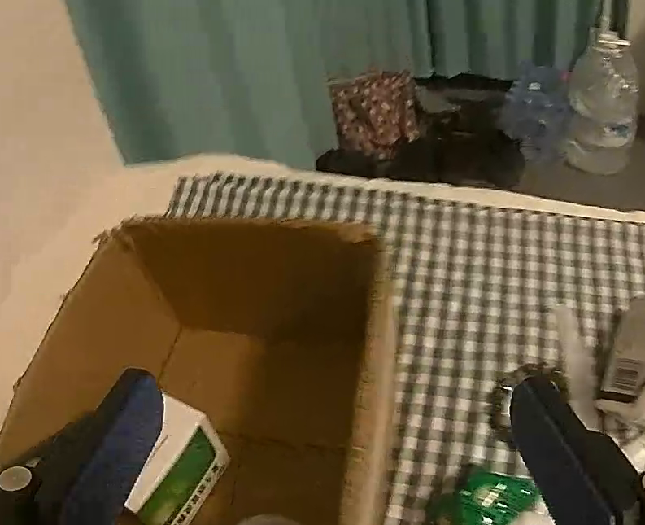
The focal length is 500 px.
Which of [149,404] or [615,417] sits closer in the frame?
[149,404]

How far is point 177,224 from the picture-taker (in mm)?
369

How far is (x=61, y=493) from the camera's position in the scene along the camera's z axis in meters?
0.070

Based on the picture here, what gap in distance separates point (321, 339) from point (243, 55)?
75.0 cm

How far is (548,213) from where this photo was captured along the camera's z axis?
489 millimetres

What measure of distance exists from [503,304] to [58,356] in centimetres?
37.4

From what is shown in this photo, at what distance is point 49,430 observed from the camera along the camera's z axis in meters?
0.301

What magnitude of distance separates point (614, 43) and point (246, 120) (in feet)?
3.616

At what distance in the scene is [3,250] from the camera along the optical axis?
0.519 metres

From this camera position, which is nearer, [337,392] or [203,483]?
[203,483]

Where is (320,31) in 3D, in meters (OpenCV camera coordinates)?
(-0.010, -0.657, 1.326)

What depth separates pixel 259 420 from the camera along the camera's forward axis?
39.7 centimetres

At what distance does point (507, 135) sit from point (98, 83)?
50.59 inches

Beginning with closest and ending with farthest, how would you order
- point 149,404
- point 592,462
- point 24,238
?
1. point 592,462
2. point 149,404
3. point 24,238

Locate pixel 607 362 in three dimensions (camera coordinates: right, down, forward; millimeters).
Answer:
(243, 89, 376)

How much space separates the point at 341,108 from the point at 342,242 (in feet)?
4.399

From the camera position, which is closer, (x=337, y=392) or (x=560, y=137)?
(x=337, y=392)

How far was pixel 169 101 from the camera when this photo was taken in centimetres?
83.0

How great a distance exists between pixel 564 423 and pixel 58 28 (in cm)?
66.3

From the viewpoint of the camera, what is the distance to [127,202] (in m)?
0.621

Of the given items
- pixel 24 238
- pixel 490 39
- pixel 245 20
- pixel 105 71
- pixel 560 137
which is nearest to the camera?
pixel 24 238

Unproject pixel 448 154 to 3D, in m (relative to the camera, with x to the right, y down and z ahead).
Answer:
(0.394, -0.337, 1.512)

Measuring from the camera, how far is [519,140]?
152.8cm
